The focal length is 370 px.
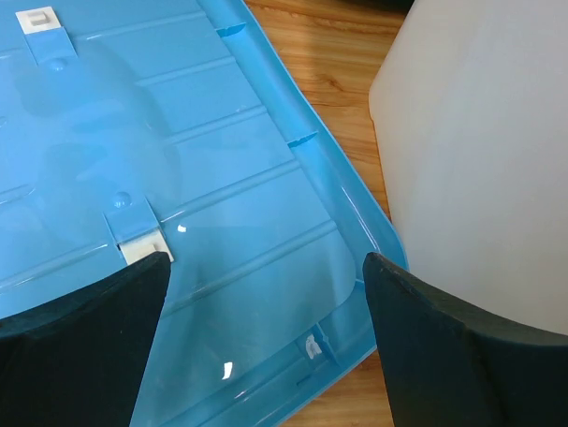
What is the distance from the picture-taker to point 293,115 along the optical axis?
0.229m

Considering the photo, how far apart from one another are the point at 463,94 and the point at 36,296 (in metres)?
0.198

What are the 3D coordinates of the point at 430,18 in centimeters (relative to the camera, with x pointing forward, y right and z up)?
(16.5, 6.7, 8.9)

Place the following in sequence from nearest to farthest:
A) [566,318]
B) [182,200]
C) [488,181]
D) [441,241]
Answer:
[566,318] → [488,181] → [441,241] → [182,200]

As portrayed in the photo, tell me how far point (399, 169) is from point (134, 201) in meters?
0.144

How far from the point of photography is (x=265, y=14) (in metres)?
0.266

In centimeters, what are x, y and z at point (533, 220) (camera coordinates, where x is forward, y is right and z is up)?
(11.2, 7.7, -0.2)

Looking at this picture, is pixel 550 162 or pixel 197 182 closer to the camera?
pixel 550 162

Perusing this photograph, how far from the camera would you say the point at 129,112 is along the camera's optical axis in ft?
0.664

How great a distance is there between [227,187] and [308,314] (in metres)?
0.079

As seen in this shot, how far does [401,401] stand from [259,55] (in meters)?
0.215

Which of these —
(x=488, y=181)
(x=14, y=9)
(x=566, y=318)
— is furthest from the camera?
(x=14, y=9)

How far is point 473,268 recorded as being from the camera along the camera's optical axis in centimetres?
14.3

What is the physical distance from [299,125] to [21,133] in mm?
152

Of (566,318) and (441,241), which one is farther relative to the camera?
(441,241)

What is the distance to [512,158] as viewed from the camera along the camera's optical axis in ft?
0.390

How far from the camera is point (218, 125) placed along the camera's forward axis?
0.698 ft

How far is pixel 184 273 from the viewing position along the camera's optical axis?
0.176 m

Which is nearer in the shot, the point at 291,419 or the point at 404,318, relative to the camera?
the point at 404,318

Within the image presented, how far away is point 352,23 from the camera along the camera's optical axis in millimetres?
283

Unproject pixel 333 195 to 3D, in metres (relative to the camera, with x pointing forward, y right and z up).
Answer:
(0.214, 0.029, 0.011)

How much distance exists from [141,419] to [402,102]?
0.197m

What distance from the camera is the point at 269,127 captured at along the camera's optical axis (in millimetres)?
221
